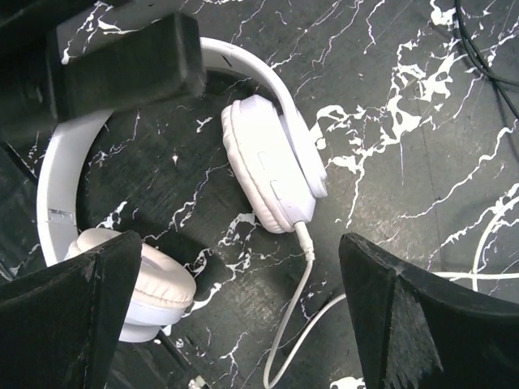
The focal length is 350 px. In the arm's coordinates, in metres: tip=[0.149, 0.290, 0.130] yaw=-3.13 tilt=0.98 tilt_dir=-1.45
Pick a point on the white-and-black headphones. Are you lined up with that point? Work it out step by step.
White-and-black headphones: pixel (276, 164)
Spot straight below the gripper: (268, 237)
Offset right in the picture ≈ 0.012 m
Offset up in the picture ≈ 0.042 m
Picture right, in the arm's axes = (cos(yaw), sin(yaw)) = (cos(-3.13), sin(-3.13)) = (-1.000, -0.012)
Picture up, in the arm's axes = (-sin(yaw), cos(yaw)) = (0.012, -1.000)
Move = offset right × picture right + offset up × picture up = 0.012 × (-1.000, -0.012) + 0.042 × (0.012, -1.000) = (-0.011, -0.042) m
New position = tip + move = (0.149, 0.290) + (-0.011, -0.042) = (0.138, 0.248) m
Length of the move = √((-0.011)² + (-0.042)²) = 0.043 m
Lined up (within 0.02 m)? 0.043 ≥ 0.02, so no
